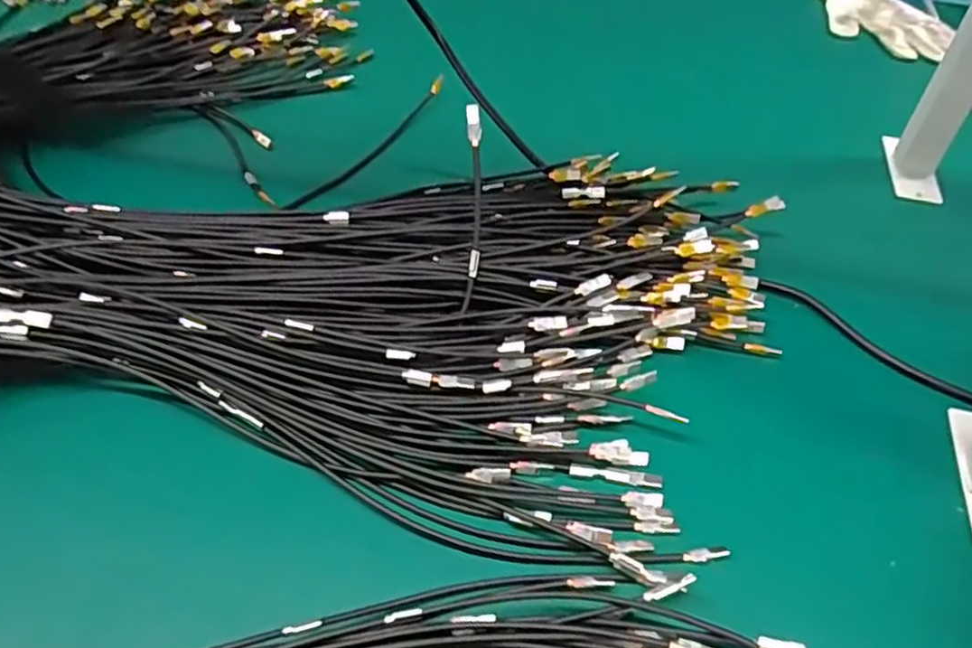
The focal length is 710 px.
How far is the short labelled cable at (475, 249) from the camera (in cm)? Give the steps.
Opposite edges: (474, 104), (468, 309)
Physical size ≈ 13.1 cm
Size in pixels = √((474 − 468)² + (309 − 104)²) = 205 px
Depth = focal length × physical size ÷ size in pixels = 710 × 13.1 ÷ 205 = 45.4 cm
